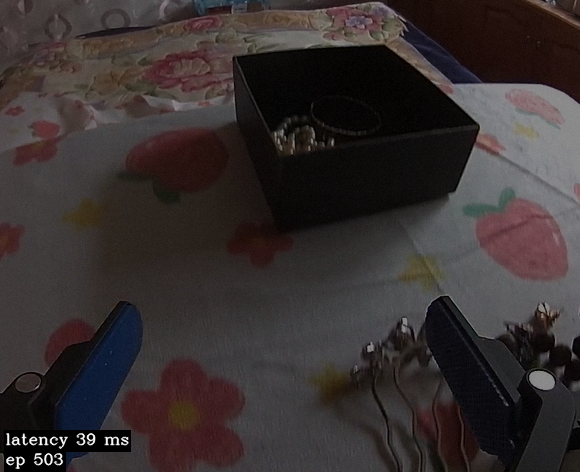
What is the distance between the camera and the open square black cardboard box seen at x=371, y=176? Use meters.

0.199

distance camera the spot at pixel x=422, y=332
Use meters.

0.169

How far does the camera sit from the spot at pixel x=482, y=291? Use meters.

0.192

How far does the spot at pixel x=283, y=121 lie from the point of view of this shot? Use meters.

0.277

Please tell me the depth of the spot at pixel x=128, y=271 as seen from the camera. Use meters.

0.194

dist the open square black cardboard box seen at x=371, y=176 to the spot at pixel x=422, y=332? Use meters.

0.087

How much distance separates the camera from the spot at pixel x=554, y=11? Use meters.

1.009

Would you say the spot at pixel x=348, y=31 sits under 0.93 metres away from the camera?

No.

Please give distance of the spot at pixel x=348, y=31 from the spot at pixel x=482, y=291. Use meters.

1.219

